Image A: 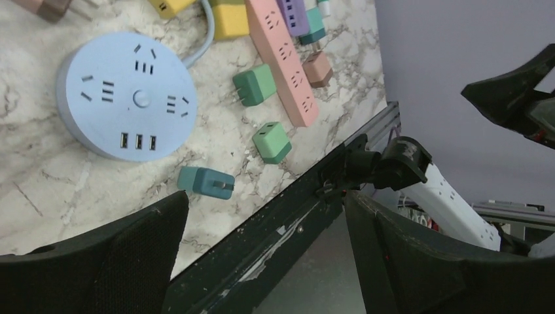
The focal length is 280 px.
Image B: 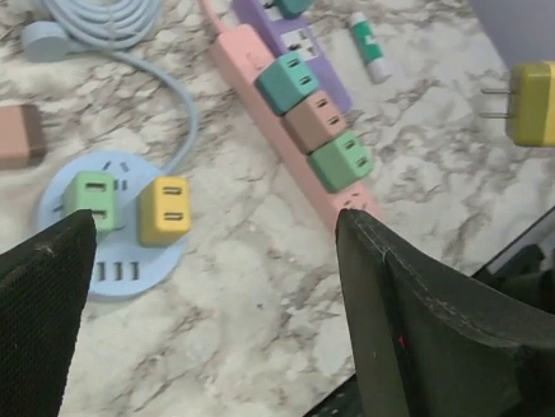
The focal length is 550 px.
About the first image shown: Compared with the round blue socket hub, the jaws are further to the right in the image.
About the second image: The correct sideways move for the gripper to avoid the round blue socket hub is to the right.
